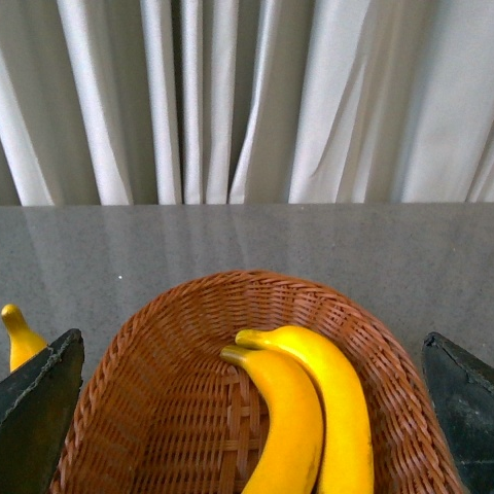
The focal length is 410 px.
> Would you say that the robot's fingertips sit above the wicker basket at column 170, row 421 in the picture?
Yes
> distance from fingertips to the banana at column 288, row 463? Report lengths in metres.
Approximately 0.195m
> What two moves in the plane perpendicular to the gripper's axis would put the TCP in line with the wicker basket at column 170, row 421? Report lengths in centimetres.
Left: 4.8cm; down: 21.5cm
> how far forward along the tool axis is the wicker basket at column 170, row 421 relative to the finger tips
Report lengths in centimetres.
Approximately 14.2cm
